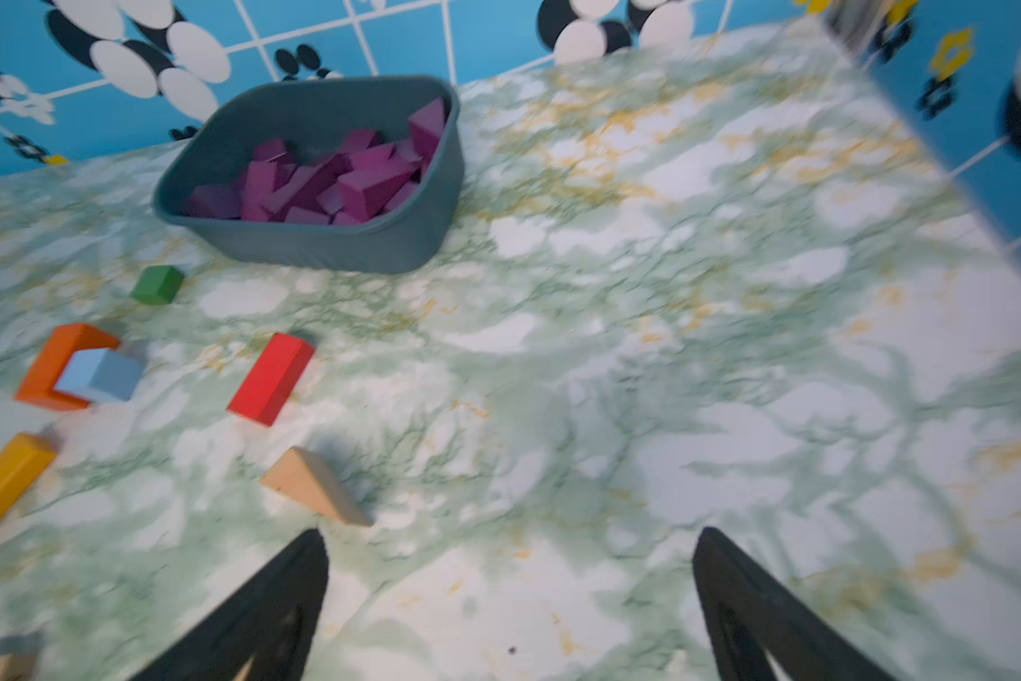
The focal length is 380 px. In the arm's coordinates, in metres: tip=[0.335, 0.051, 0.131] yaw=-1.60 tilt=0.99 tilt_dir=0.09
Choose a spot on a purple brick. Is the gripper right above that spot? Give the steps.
Purple brick: at (215, 200)
Spot straight below the gripper: (545, 557)
Offset right in the picture ≈ -0.252 m
Offset up in the picture ≈ 0.237 m
Picture right, in the arm's axes = (cos(yaw), sin(yaw)) = (cos(-1.60), sin(-1.60)) = (-0.029, -1.000)
Picture up, in the arm's axes = (-sin(yaw), cos(yaw)) = (1.000, -0.029)
Move = offset right * picture right + offset up * picture up = -0.252 * (-0.029, -1.000) + 0.237 * (1.000, -0.029) = (0.244, 0.245) m
Goal = tip + move = (0.335, 0.051) + (0.244, 0.245) = (0.579, 0.296) m
Length of the move = sqrt(0.244^2 + 0.245^2) = 0.346 m
Lined up (within 0.02 m)? 0.346 >= 0.02, so no
